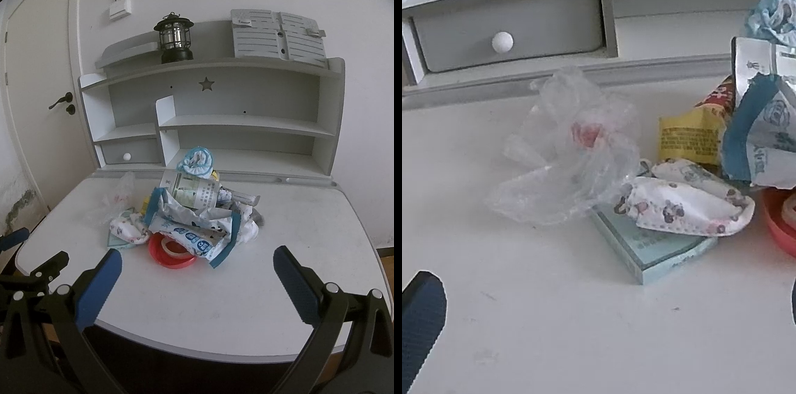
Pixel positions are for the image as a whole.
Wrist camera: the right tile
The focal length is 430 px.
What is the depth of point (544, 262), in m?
0.263
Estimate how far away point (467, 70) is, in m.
0.507
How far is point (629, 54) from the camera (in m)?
0.496
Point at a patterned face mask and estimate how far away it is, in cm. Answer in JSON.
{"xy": [682, 206], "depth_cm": 24.9}
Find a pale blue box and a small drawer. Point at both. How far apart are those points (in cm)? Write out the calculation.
Pale blue box: at (654, 255), depth: about 24.7 cm
Small drawer: at (508, 36), depth: about 47.7 cm
Difference in the image plane: about 24.5 cm
Depth difference = 47.7 - 24.7 = 23.0 cm
Straight-line distance = sqrt(difference in the image plane^2 + depth difference^2) = sqrt(24.5^2 + 23.0^2) = 33.6 cm
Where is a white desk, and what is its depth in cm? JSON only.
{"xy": [578, 362], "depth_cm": 20.5}
